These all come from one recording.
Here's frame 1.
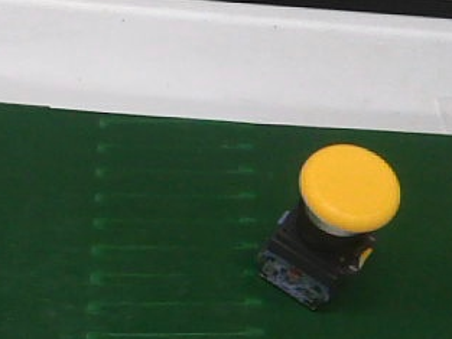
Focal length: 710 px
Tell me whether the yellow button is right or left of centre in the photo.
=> right
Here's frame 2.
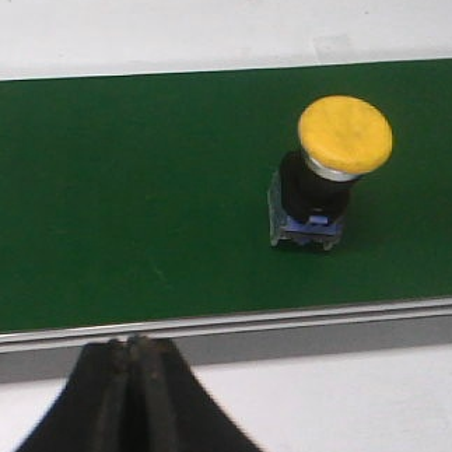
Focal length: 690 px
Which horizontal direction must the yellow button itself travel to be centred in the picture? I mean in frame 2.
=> left
